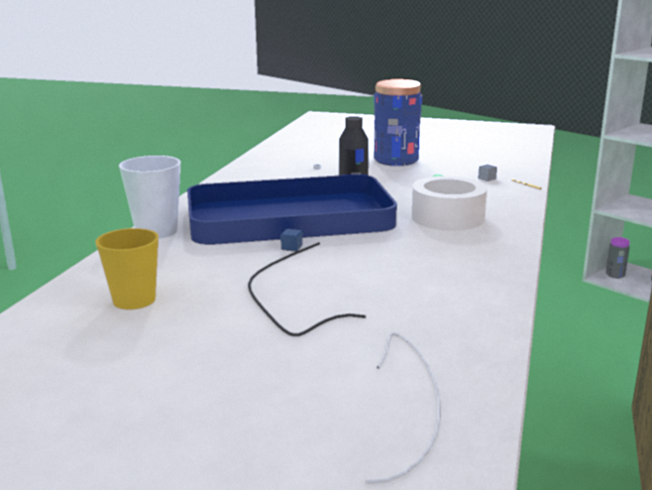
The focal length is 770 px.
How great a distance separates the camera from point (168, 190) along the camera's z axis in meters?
1.037

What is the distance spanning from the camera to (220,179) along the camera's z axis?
132.2cm

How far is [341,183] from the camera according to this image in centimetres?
122.5

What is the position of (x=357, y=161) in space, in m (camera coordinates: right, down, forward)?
(0.051, -0.136, 1.244)

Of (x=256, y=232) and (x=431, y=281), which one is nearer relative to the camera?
(x=431, y=281)

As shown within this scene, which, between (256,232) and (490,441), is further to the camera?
(256,232)

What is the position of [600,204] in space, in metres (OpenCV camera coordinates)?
(0.897, -0.131, 2.492)

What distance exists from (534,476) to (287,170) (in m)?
0.856

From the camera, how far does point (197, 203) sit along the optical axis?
118.8 centimetres

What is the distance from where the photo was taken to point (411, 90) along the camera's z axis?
1.341 metres

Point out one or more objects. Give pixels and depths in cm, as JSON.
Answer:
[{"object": "cup", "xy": [153, 192], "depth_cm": 102.6}, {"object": "tray", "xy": [288, 202], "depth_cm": 119.1}, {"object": "cube", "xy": [488, 173], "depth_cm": 129.2}]

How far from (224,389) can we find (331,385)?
0.323 ft

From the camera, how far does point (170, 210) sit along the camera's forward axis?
3.455ft

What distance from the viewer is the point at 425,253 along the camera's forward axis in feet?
3.292

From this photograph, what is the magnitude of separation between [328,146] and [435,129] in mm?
270

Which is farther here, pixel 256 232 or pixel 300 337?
pixel 256 232

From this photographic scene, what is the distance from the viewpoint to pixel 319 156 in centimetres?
145.7

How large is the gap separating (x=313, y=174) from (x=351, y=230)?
0.303 meters
